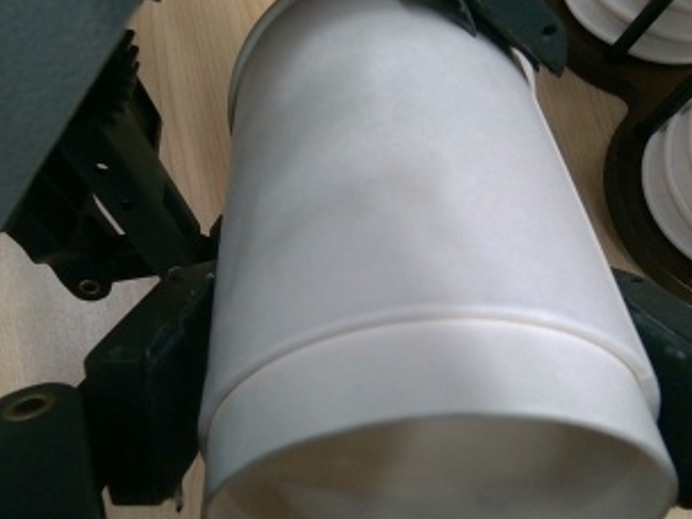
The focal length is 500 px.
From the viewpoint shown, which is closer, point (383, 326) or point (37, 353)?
point (383, 326)

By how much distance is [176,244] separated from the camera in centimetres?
12.3

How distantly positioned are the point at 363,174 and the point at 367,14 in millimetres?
35

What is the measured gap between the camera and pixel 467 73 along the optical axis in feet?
0.25

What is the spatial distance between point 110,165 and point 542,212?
0.287 feet

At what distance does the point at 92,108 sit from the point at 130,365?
0.195 ft

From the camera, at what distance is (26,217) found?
10.8 centimetres

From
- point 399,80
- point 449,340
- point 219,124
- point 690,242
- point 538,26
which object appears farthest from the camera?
point 219,124

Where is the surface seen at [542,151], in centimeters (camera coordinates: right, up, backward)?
(2.9, 1.6, -7.2)

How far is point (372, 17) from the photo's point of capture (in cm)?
8.2

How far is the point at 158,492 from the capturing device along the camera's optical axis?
70mm

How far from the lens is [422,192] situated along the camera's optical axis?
0.197ft

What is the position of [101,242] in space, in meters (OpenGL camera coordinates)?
(-0.062, 0.004, -0.127)

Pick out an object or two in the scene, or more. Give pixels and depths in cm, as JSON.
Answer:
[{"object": "cup", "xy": [410, 219], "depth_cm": 5.8}]

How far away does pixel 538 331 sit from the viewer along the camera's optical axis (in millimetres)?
50

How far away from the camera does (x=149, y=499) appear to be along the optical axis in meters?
0.07

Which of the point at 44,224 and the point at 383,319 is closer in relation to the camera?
the point at 383,319

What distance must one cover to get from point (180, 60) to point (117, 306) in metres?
0.12
